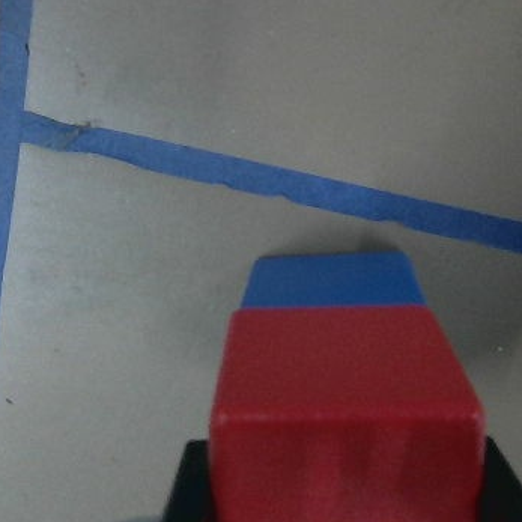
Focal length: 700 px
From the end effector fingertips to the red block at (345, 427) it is 0.039 m.
